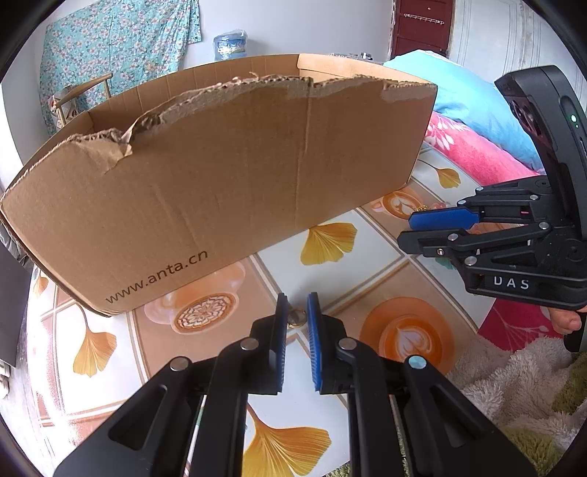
Checking the point at (x=334, y=92) against the point at (x=465, y=314), the farther from the camera turns out to be the point at (x=465, y=314).
Between the point at (x=361, y=126) and the point at (x=264, y=335), the object deeper in the scene is the point at (x=361, y=126).
The point at (x=285, y=129) sits 9.1 centimeters from the camera.
